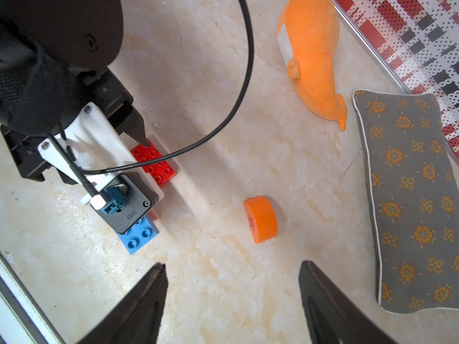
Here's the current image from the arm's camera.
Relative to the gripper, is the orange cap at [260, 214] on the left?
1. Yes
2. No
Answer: 2
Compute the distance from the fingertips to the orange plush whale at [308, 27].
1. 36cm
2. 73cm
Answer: 1
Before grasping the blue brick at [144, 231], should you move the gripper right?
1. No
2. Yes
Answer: 1
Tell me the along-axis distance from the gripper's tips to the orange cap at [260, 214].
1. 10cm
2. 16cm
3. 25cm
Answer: 2
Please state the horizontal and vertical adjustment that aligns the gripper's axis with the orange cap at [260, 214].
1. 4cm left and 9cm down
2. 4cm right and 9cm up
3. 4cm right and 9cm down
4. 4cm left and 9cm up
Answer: 3
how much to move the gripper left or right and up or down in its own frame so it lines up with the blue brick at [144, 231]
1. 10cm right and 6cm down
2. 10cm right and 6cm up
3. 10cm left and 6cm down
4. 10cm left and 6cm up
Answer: 3
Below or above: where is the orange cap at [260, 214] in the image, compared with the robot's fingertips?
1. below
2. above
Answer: 2
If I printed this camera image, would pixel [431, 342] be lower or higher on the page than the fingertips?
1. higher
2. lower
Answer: 2
